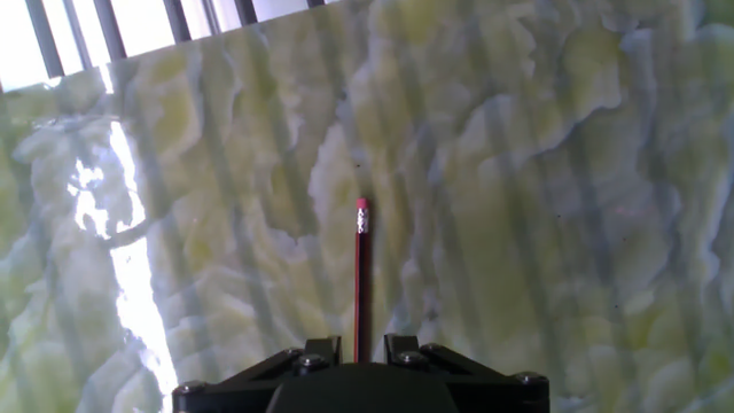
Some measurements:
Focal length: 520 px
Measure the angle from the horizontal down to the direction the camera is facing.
83 deg
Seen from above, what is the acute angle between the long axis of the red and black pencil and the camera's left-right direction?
90 deg
